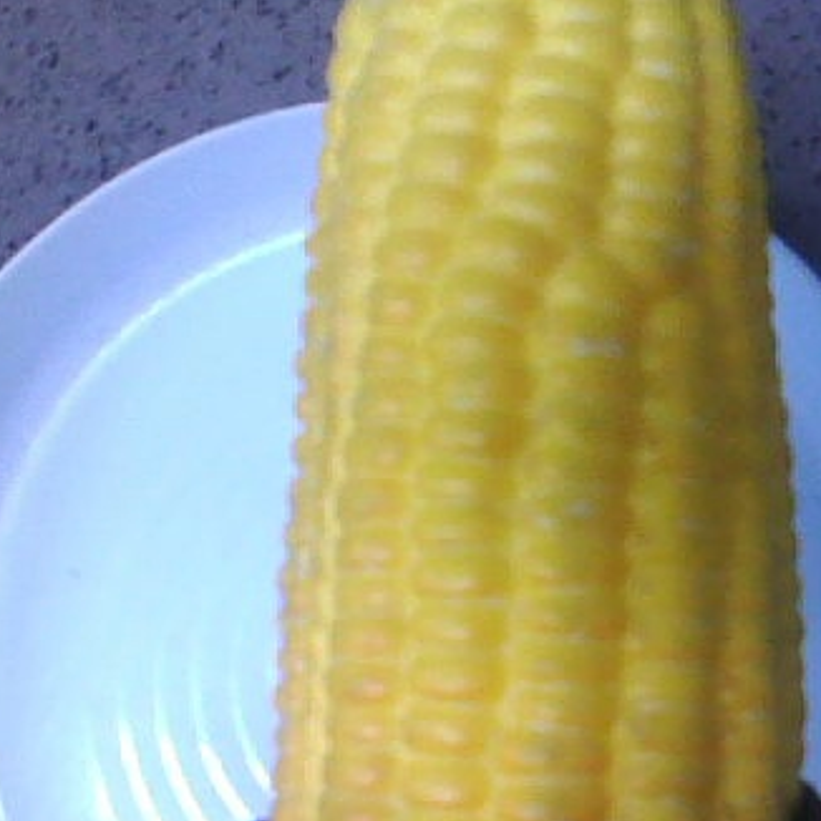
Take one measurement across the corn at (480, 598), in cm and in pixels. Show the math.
Physical size ≈ 4.1 cm
Endpoints: (286, 597), (795, 600)
Apparent size = √((795 − 286)² + (600 − 597)²) = 509 px
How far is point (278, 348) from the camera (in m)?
0.215
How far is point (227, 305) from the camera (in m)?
0.215
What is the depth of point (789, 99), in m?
0.212
